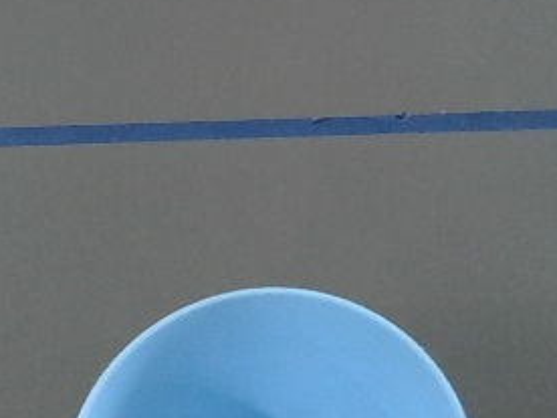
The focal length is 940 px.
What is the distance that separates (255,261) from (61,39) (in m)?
0.141

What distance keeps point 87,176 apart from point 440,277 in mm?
130

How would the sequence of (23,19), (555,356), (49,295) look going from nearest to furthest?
1. (555,356)
2. (49,295)
3. (23,19)

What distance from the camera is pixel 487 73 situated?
365 millimetres

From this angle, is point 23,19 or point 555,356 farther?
point 23,19

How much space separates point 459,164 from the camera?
1.098 feet

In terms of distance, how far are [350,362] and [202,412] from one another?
0.120ft

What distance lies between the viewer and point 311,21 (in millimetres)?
388

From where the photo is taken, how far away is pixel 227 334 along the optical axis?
0.205 meters

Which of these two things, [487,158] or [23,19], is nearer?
[487,158]

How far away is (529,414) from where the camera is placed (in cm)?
27.2

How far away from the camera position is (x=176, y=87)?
366 mm

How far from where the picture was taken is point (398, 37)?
0.380 m

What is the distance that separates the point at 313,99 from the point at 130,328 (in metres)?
0.117

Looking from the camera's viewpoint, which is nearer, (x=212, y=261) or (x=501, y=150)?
(x=212, y=261)

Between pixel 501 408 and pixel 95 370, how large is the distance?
12.2 centimetres

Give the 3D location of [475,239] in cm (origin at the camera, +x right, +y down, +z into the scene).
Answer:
(6.6, 1.0, 31.4)

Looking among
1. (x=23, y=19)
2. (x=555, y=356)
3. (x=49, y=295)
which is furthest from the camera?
(x=23, y=19)

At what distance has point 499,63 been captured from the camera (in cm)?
36.8

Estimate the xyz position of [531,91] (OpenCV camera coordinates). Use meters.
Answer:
(0.097, -0.045, 0.358)

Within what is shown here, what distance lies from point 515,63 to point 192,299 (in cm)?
16.2

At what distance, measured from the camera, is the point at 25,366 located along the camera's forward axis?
11.37 inches

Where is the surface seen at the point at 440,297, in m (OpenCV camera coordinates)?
(0.052, 0.028, 0.299)
